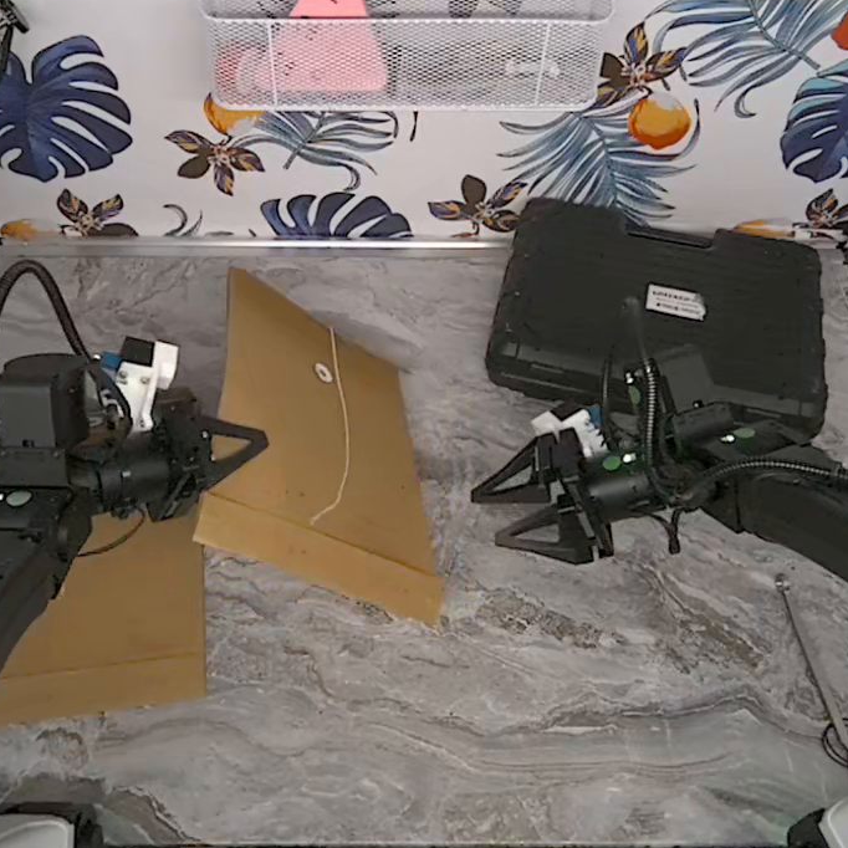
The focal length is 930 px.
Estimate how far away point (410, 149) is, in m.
1.162
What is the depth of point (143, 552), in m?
0.720
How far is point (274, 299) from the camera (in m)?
0.951
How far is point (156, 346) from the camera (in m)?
0.794
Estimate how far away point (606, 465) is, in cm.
77.4
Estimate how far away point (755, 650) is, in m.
0.898
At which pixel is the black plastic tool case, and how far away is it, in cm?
(726, 321), 106.8 cm
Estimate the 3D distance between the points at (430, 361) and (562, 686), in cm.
40.8
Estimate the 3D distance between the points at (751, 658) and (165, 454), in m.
0.595
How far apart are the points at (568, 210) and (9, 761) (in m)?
0.897
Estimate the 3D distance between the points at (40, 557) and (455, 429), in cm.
56.6
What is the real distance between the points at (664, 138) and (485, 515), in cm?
52.4
